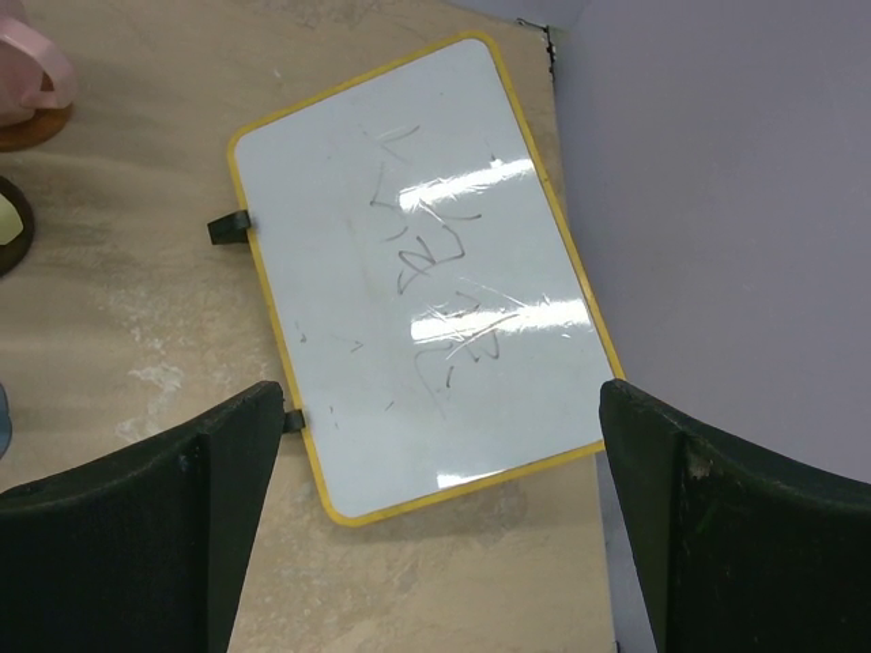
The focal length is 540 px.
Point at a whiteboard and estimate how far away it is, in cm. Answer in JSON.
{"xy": [449, 367], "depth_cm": 34.9}
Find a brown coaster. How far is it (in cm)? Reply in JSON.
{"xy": [14, 257], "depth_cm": 34.5}
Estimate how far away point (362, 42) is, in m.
0.51
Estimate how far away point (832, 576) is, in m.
0.06
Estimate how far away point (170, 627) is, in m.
0.09
